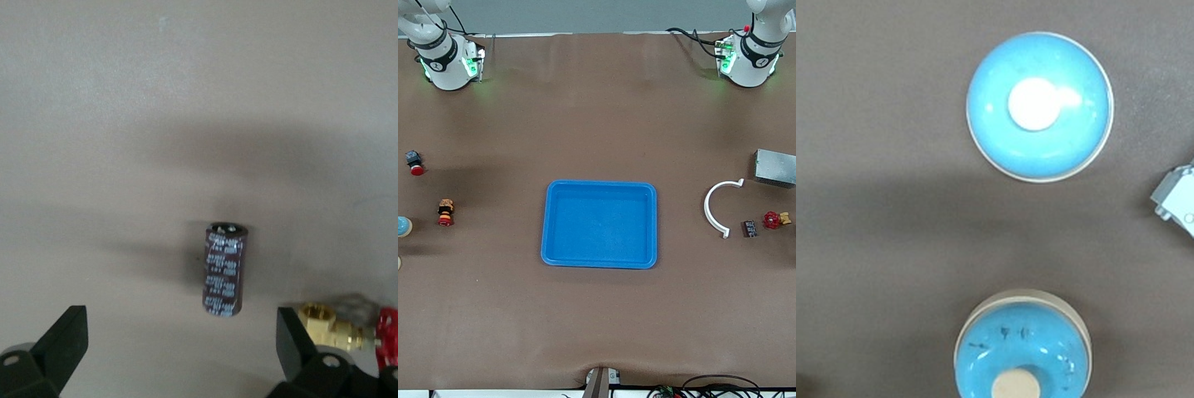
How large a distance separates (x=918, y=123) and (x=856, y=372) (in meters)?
0.123

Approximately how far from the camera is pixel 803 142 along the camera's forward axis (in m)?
0.261

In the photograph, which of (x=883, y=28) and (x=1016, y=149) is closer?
(x=1016, y=149)

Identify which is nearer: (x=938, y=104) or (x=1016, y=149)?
(x=1016, y=149)

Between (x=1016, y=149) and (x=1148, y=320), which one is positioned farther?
(x=1148, y=320)

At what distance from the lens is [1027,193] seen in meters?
0.249

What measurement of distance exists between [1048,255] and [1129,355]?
0.062 meters

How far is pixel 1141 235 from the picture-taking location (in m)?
0.242

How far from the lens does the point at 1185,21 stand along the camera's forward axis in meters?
0.231

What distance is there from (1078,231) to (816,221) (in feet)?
0.399

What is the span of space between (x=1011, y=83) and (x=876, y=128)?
0.076 m

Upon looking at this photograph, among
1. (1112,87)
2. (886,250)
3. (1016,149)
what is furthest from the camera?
(886,250)

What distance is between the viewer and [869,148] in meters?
0.257

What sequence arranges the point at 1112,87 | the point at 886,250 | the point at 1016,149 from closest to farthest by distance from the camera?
the point at 1016,149
the point at 1112,87
the point at 886,250

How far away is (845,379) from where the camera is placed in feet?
0.885

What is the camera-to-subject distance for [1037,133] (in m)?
0.210

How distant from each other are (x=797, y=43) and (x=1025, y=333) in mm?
162

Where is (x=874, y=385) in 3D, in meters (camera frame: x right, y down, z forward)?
(-0.058, 0.091, 0.268)

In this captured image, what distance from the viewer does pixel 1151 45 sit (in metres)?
0.234

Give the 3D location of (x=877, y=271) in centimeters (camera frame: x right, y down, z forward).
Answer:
(-5.4, 3.4, 26.2)

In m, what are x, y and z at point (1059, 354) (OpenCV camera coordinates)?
(0.027, 0.065, 0.220)

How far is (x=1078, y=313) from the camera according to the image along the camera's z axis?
0.821ft

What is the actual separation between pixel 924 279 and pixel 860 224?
0.039 metres
